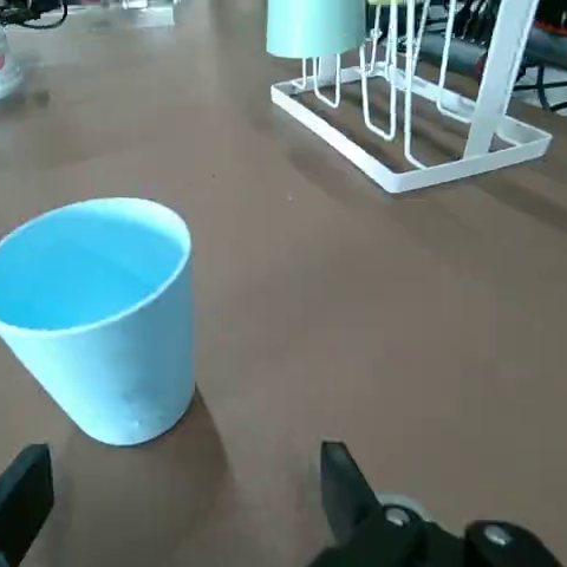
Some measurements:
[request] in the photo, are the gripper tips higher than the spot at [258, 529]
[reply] yes
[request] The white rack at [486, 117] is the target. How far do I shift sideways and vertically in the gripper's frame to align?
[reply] right: 19.0 cm / up: 14.9 cm
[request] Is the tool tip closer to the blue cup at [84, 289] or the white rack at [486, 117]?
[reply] blue cup
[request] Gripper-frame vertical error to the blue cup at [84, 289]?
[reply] up: 4.7 cm
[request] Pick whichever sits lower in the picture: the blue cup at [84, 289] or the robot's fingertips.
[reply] the robot's fingertips
